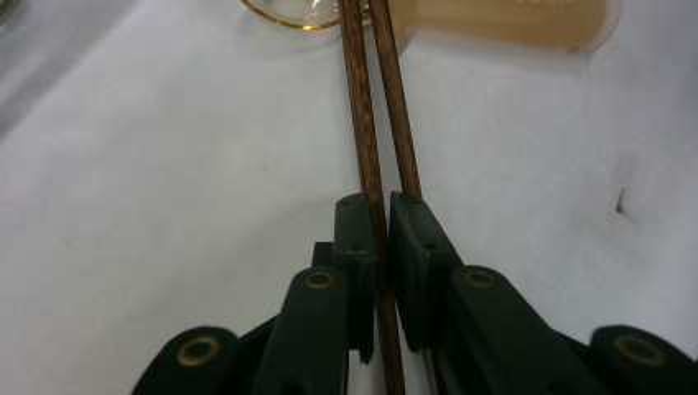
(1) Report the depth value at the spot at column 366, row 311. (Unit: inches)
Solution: 2.8 inches.
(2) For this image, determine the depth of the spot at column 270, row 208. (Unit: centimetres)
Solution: 11.2 centimetres.
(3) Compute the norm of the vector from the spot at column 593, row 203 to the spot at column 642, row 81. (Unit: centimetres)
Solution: 5.6 centimetres.
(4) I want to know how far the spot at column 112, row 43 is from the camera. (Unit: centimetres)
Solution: 11.6 centimetres.
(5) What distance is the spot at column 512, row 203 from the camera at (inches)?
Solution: 4.8 inches.
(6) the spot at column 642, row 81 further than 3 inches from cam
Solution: Yes.
